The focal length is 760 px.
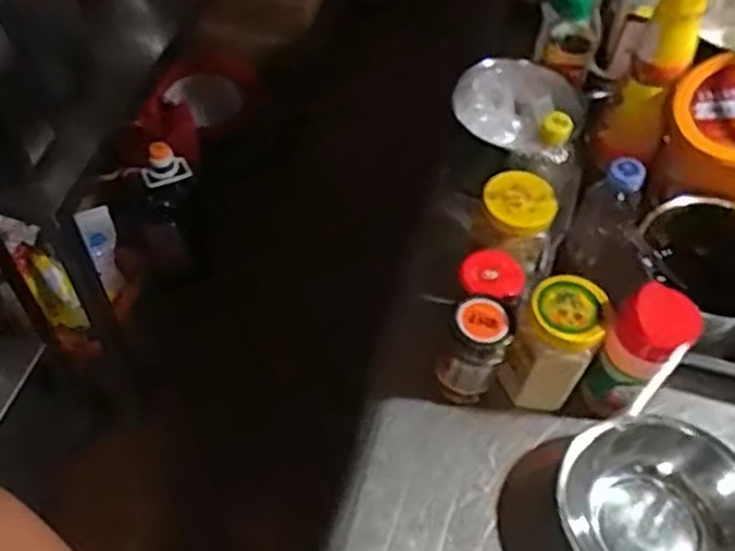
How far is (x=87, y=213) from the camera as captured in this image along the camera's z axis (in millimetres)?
1535

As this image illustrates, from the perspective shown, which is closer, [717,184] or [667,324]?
[667,324]

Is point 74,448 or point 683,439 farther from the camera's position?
point 74,448

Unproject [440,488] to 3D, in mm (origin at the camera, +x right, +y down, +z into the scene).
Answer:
(73, 219, 784)

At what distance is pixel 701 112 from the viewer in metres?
0.907

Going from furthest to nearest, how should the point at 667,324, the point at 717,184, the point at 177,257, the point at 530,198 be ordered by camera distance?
the point at 177,257 > the point at 717,184 > the point at 530,198 > the point at 667,324

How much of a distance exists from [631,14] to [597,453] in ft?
2.050

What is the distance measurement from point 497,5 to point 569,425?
2.634 ft

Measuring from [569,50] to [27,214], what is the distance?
0.778 metres

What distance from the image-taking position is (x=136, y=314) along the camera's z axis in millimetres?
1600

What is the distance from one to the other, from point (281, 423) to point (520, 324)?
688 millimetres

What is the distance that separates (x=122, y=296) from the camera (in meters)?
1.581

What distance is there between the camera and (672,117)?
0.935m

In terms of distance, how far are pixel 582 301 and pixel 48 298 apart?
1.160 m

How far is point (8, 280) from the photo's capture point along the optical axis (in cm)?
118.5

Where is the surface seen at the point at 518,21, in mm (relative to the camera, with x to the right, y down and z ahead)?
(252, -436, 1365)

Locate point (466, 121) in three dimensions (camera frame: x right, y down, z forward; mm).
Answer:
(115, -184, 937)

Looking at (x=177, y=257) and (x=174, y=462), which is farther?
(x=177, y=257)

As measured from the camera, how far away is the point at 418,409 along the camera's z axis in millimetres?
825

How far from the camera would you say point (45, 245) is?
1.521m

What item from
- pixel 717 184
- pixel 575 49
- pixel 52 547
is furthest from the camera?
pixel 575 49

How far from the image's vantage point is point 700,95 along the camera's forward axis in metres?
0.915

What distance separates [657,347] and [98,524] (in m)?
0.973
